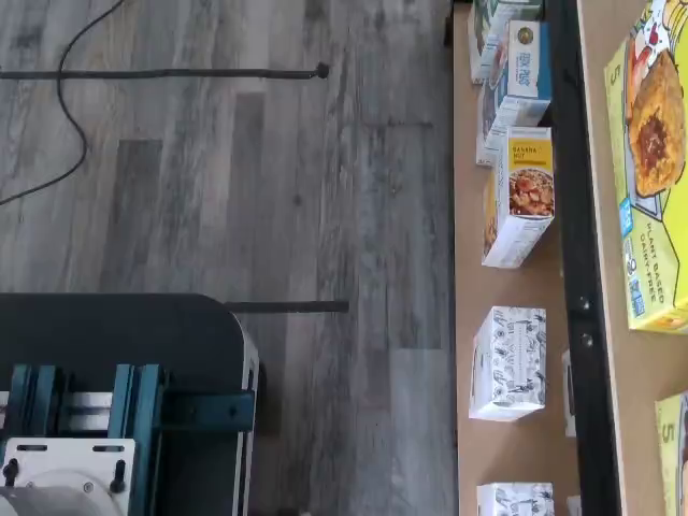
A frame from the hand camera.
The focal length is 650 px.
[request] Give the depth of the banana nut box at (521,194) relative to the camera. Measure in millimeters.
[reply] 710
[request] How much distance separates the camera from the point at (384,172) (millimeters)?
[reply] 1030
[request] How far is the point at (536,186) from the banana nut box at (521,194) (millimeters)?
[reply] 18
[request] In this picture, how far from the camera is the point at (536,186) (millimeters)?
[reply] 710
[request] Quick one: depth of the point at (5,276) (millimeters)?
[reply] 1017
